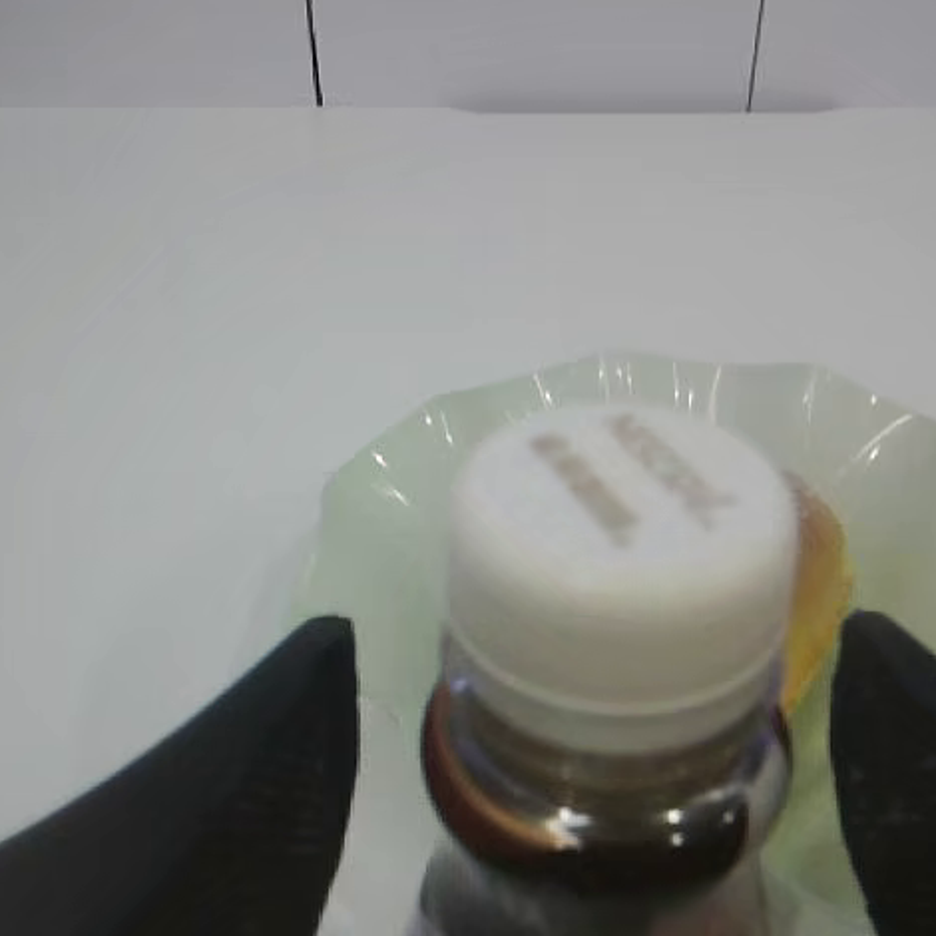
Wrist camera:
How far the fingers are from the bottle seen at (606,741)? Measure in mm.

38

